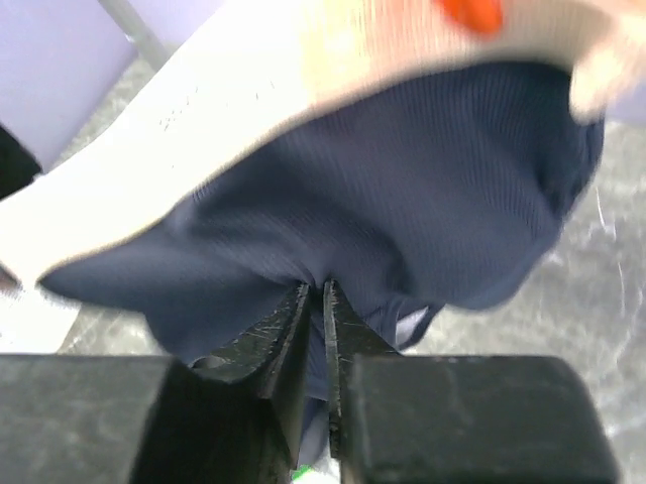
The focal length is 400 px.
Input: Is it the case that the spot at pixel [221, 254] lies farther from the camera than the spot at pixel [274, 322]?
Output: yes
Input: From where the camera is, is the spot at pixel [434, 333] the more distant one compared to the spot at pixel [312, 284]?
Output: yes
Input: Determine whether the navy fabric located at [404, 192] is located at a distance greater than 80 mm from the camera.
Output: yes
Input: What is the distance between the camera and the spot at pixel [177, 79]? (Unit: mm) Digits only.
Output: 121
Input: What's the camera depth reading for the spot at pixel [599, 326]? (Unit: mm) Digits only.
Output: 390
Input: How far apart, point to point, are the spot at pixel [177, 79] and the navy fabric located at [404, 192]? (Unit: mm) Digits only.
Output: 81
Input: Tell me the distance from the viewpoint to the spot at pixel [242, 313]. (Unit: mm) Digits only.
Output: 153
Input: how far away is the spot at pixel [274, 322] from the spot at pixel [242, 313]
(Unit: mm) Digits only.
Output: 55
